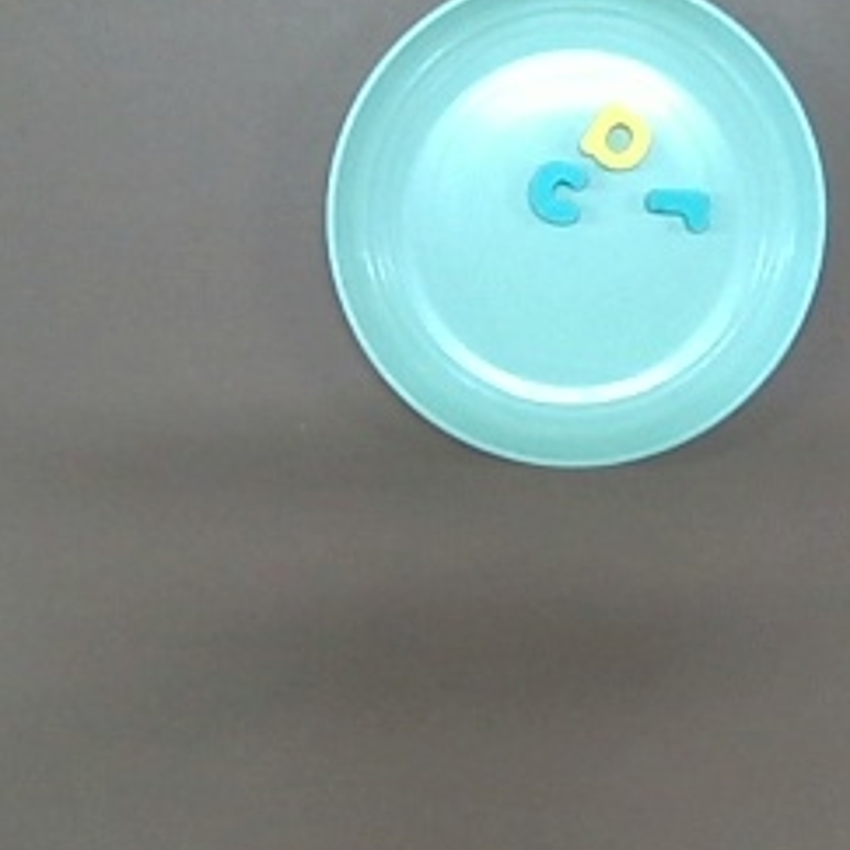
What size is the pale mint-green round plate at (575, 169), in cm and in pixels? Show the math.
True size: about 19.6 cm
Edge pixels: (399, 392), (753, 38)
Size in the image = sqrt((753 - 399)^2 + (392 - 38)^2) = 501 px
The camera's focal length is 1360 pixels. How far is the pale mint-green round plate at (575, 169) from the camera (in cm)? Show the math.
Distance = focal length * true size / size in the image = 1360 * 19.6 / 501 = 53.2 cm
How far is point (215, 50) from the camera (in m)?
0.544
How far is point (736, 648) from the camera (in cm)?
59.6
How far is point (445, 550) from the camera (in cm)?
58.5
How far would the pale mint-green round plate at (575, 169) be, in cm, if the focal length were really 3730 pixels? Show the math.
Distance = focal length * true size / size in the image = 3730 * 19.6 / 501 = 145.9 cm
